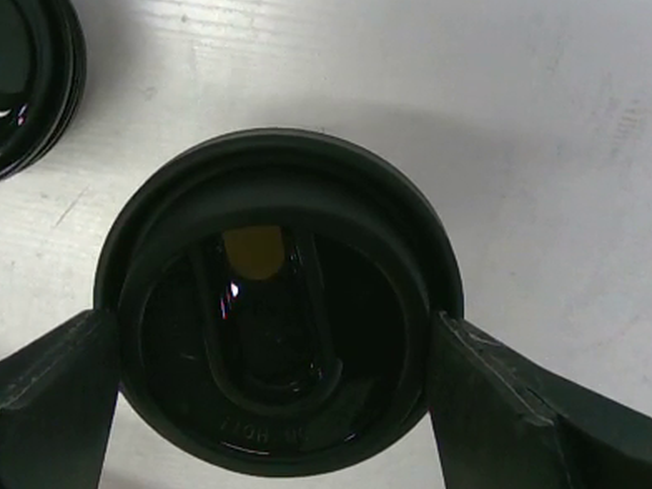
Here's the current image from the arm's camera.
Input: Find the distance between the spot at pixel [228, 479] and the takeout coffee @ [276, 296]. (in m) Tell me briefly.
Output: Roughly 0.184 m in a straight line.
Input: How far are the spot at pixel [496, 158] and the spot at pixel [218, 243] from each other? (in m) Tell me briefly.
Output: ~0.146 m
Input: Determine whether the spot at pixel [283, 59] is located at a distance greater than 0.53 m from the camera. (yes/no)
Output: No
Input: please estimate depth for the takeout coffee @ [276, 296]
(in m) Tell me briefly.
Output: Roughly 0.149 m.
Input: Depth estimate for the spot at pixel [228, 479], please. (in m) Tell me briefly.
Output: 0.303 m.
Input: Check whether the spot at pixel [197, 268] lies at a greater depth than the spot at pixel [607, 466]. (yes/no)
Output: Yes
